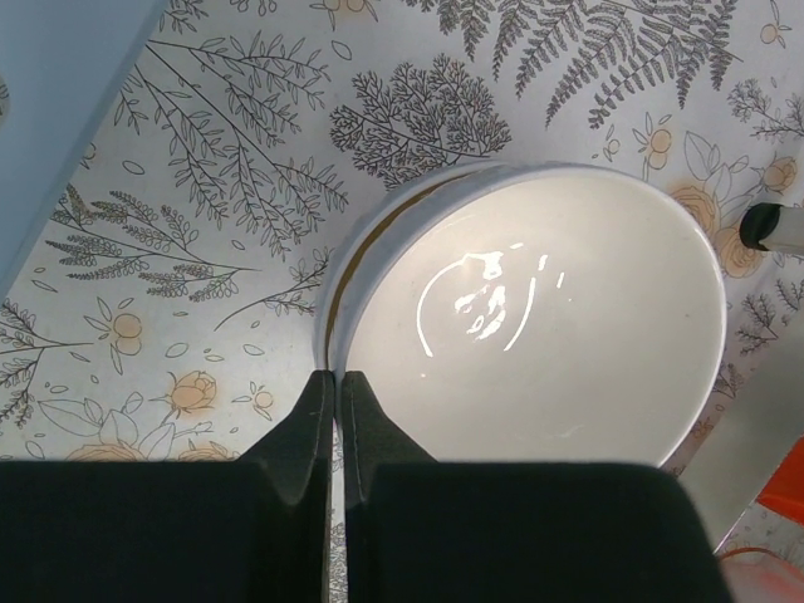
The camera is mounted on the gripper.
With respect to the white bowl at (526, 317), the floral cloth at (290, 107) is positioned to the left in the frame.
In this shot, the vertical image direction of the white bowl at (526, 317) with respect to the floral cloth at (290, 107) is down.
